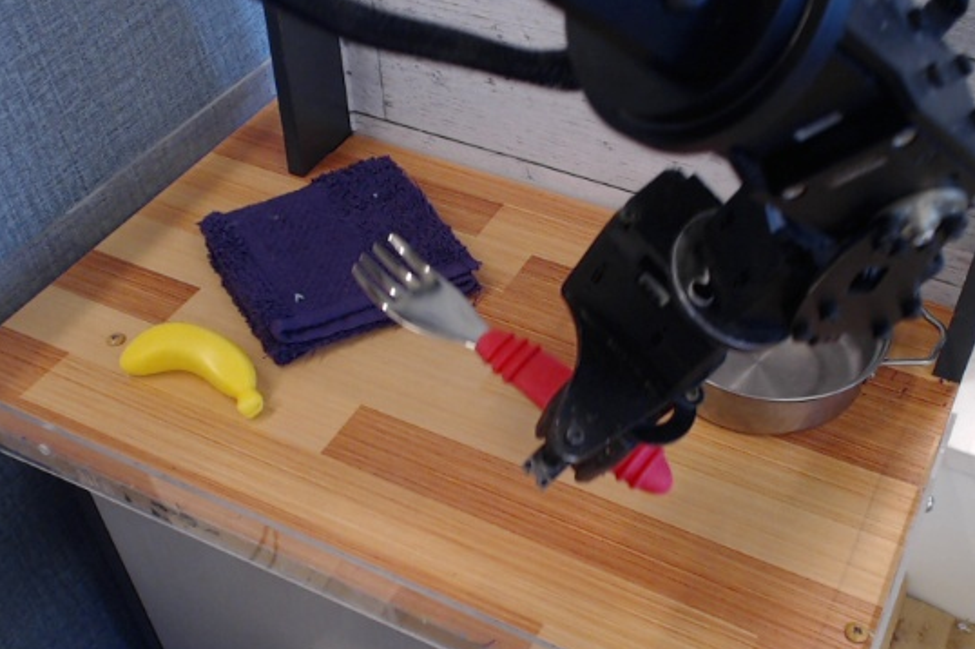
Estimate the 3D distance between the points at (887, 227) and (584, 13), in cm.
10.3
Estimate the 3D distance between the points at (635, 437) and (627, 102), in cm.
16.9
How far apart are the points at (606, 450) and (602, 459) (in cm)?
0.6
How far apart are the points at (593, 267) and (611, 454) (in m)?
0.060
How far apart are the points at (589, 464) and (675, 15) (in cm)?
21.4
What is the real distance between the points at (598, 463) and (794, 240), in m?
0.112
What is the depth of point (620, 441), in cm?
32.6
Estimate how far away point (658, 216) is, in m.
0.291
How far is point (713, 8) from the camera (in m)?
0.157
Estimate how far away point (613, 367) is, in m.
0.319
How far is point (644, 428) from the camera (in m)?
0.335
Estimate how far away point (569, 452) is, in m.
0.303
